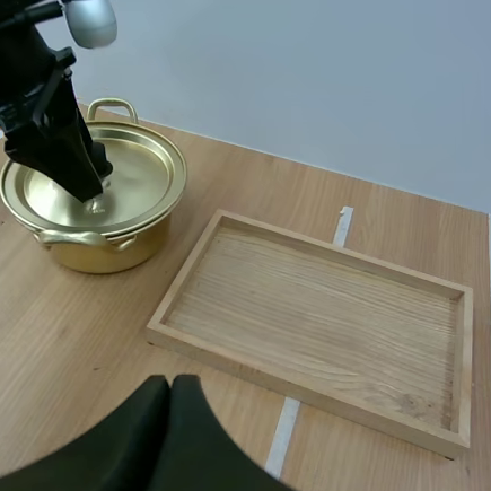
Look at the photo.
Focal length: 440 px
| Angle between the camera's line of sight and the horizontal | 47 deg |
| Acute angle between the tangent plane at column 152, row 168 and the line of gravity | 80 deg |
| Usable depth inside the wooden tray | 16 mm |
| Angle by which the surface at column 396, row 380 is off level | 0 deg |
